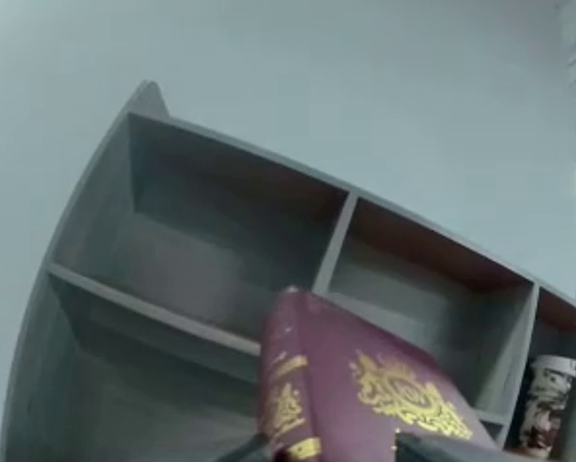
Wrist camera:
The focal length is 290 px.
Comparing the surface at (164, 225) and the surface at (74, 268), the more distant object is the surface at (164, 225).
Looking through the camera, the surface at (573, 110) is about 710 millimetres away.
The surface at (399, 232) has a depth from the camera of 385 millimetres.
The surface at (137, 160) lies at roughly 413 millimetres from the camera.
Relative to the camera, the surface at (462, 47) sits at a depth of 675 millimetres.
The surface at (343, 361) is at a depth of 124 millimetres.
